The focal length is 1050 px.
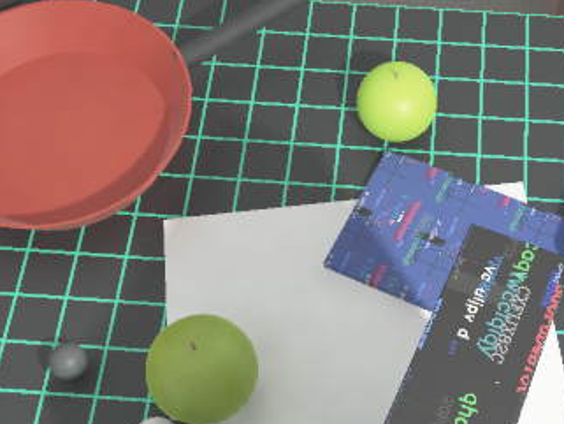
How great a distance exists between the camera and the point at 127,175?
3.065 ft

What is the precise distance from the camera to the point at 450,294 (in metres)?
0.524

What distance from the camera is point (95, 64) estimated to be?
100.0 cm

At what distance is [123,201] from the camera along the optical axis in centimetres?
87.2

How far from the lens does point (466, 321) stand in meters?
0.516

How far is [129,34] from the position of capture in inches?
38.74
